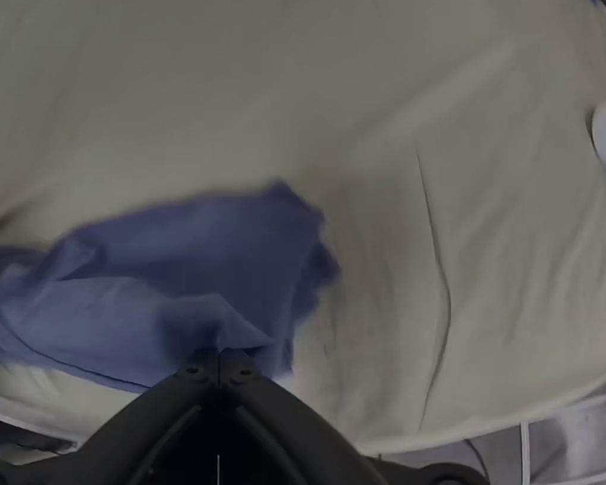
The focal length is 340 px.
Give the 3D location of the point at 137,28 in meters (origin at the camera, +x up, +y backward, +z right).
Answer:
(0.297, -0.360, -0.216)

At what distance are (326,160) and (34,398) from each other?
0.353 metres

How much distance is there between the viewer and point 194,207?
0.264m

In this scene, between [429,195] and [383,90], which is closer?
[429,195]

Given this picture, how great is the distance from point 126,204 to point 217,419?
9.97 inches

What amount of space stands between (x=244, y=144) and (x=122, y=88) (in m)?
0.180

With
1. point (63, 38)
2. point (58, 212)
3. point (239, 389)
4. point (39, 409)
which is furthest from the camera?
point (63, 38)

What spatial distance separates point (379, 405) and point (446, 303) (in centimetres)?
9.2

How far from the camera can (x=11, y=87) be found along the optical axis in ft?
1.107

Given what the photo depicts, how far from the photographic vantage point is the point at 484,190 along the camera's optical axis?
284mm

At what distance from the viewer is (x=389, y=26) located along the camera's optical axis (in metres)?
0.343

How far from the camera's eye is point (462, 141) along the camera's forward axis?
11.74 inches

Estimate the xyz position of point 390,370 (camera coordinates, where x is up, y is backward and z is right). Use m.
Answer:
(-0.095, -0.241, 0.068)

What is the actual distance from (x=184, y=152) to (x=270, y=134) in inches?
3.29

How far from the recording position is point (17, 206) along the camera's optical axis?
0.901 ft

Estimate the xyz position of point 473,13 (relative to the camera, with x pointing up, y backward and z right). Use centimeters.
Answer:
(28.8, -35.1, 24.8)

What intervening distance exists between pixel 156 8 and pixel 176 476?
529 mm

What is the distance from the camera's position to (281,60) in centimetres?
32.9

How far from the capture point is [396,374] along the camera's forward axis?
24.0 centimetres

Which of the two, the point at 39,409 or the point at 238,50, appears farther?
the point at 238,50

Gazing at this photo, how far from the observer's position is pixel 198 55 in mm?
335

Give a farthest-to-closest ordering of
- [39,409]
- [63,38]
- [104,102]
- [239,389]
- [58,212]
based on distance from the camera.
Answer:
[63,38] > [104,102] > [58,212] > [39,409] > [239,389]

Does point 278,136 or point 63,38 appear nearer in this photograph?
point 278,136
